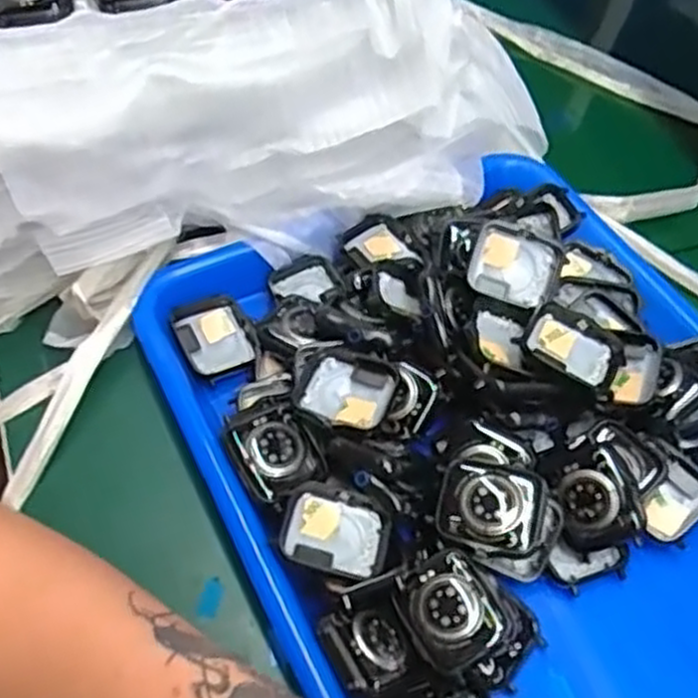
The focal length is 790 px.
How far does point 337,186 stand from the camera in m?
0.42

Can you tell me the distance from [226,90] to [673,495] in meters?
0.27

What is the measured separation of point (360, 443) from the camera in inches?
13.22

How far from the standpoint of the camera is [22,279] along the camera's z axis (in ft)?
1.27

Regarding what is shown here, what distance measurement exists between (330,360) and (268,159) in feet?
0.34

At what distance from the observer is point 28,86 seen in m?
0.33

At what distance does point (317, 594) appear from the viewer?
305mm

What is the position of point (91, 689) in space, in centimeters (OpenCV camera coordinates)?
(-7.8, 10.4, 23.7)

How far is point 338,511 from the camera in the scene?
1.085 ft

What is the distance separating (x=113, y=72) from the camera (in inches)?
13.41

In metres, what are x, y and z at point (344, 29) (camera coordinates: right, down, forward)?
(-0.002, -0.140, 0.348)

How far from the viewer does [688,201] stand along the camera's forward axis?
0.47 metres

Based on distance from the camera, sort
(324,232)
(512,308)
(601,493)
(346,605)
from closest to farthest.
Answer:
(346,605), (601,493), (512,308), (324,232)

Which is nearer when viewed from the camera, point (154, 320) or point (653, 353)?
point (653, 353)

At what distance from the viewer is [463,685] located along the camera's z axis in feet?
0.97

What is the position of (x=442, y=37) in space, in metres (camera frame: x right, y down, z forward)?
(0.044, -0.146, 0.374)

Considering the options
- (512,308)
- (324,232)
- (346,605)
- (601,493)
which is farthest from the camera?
(324,232)

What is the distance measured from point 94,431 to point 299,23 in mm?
215

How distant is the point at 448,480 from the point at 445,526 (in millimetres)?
19

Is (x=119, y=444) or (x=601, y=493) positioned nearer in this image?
(x=601, y=493)

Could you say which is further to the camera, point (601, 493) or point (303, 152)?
point (303, 152)

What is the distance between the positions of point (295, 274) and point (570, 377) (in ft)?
0.50

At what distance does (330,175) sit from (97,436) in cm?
17.8
